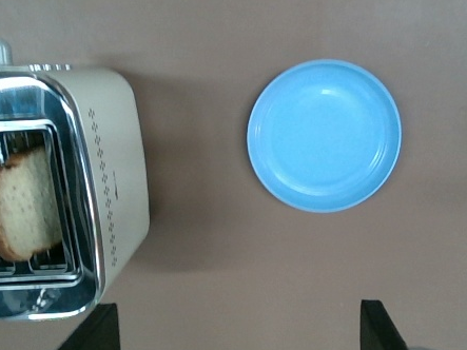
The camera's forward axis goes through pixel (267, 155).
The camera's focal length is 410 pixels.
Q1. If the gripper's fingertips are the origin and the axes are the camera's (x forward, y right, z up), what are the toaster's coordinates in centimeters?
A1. (19.8, -22.6, 10.4)

